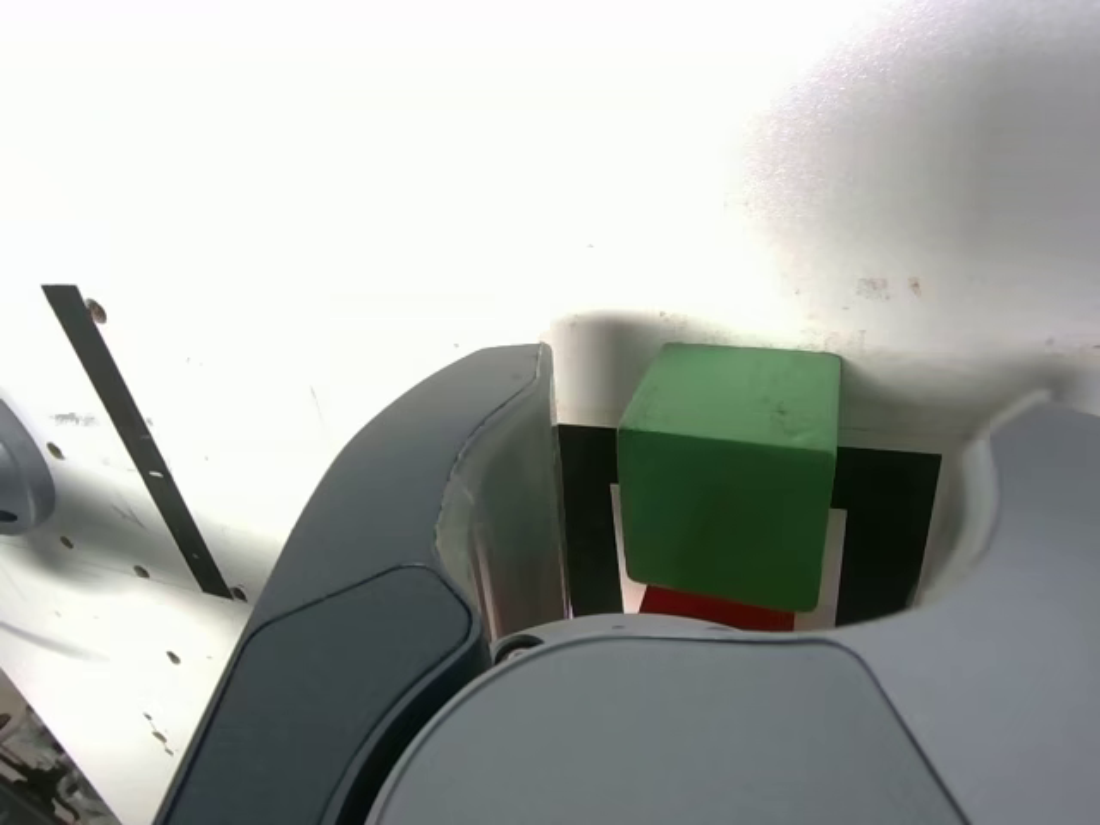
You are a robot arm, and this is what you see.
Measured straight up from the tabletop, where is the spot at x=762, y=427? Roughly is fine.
3 centimetres.
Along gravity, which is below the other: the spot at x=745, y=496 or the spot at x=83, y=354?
The spot at x=83, y=354.
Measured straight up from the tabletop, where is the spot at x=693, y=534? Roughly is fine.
4 centimetres.
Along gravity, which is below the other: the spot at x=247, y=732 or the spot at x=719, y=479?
The spot at x=719, y=479.
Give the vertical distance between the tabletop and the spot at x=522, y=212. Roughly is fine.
0 centimetres.
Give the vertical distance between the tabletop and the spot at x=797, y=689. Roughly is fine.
11 centimetres.
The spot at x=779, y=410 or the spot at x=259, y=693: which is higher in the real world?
The spot at x=259, y=693.
